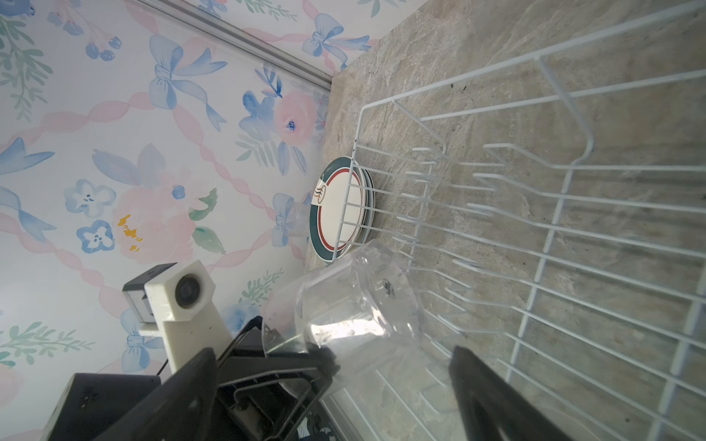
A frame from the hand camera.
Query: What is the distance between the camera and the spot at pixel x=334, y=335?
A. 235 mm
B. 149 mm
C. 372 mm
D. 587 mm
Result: B
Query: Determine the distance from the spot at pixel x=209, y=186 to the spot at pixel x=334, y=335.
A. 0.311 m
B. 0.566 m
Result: B
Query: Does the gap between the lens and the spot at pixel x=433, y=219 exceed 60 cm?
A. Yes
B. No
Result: B
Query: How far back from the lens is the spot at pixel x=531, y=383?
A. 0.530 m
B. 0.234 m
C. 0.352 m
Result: B
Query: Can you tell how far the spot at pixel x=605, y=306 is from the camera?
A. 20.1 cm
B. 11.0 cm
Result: A
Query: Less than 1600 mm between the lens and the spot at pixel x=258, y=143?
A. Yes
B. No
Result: A
